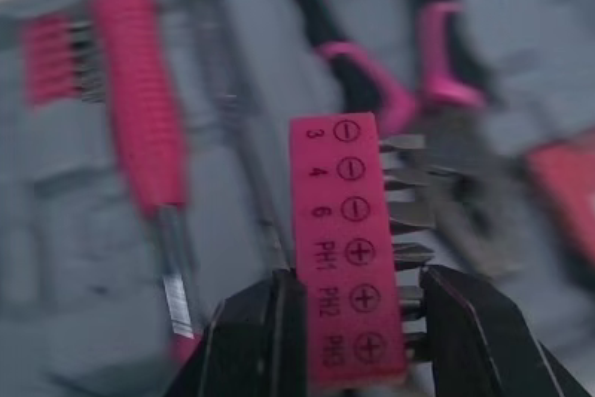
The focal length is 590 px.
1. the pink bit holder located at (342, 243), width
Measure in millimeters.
Somewhere near 16 millimeters.
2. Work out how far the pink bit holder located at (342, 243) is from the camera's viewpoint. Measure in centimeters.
Looks like 9.9 centimeters.
